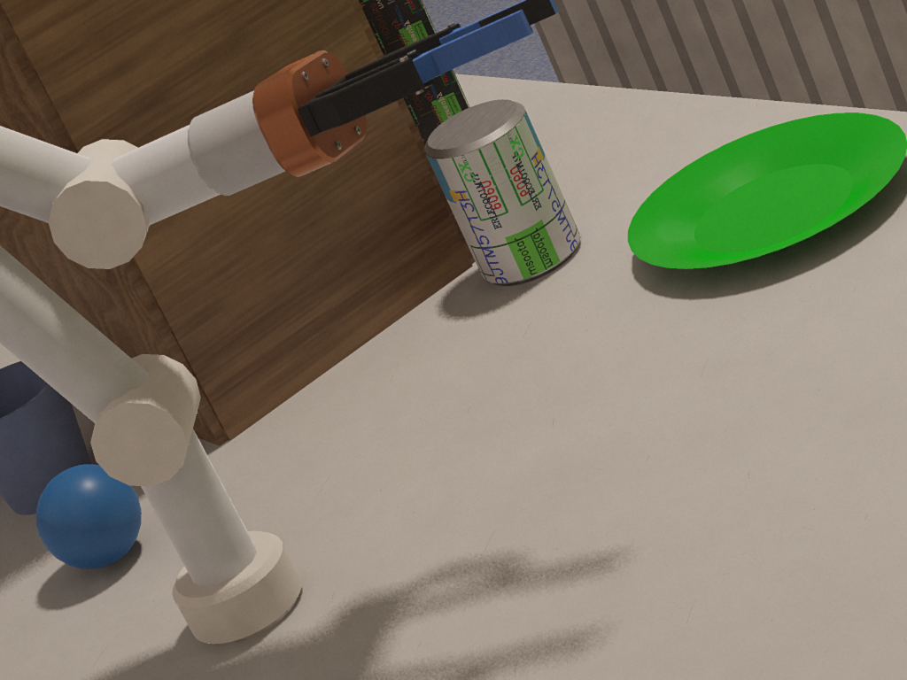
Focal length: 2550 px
Question: how far away is the plate at column 767, row 190 from the camera in this shot
(Unit: cm)
Answer: Maybe 171 cm.

Question: Please report the distance between the lens and the ball at column 88, row 517. (Unit: cm)
Answer: I'd say 160 cm.

Question: From the camera's point of view, is the surface at column 799, row 22 or the cup at column 34, row 437 farther away?
Answer: The surface at column 799, row 22 lies farther out.

Question: Tell me the distance between the camera and the can at column 502, row 192. (Unit: cm)
Answer: That's 172 cm.

